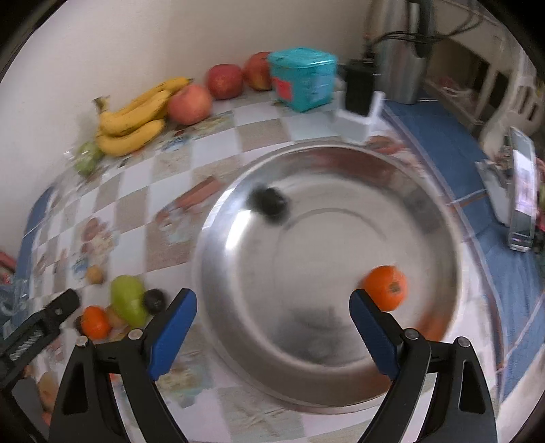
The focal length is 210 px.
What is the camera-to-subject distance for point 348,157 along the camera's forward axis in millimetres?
193

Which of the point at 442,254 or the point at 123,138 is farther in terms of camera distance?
the point at 123,138

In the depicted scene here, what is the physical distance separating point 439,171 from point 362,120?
0.125 m

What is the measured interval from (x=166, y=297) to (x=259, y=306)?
93 mm

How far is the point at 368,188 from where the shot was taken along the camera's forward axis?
19.7 centimetres

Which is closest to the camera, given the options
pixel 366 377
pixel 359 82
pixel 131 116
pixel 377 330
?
pixel 377 330

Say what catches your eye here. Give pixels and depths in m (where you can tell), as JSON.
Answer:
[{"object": "orange", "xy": [386, 288], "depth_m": 0.131}, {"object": "blurred dark avocado", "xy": [269, 204], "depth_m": 0.190}, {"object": "steel plate", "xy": [340, 153], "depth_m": 0.193}, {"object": "teal box", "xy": [303, 78], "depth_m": 0.218}, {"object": "steel flask", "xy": [398, 51]}, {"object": "white stand", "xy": [356, 127], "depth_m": 0.223}]

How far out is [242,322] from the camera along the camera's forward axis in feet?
0.528

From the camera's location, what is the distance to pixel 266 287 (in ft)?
0.579

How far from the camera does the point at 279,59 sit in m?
0.210

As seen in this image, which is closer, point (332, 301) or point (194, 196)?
point (332, 301)

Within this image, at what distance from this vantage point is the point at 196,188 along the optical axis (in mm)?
233

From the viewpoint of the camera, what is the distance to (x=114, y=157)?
1.042 ft

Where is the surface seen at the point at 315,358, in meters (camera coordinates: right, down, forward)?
(0.035, 0.100, 0.145)

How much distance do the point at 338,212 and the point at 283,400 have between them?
0.170m

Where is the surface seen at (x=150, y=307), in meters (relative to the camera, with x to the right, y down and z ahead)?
(-0.112, 0.068, 0.161)

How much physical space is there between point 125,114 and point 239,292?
360 millimetres

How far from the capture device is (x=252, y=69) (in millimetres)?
281
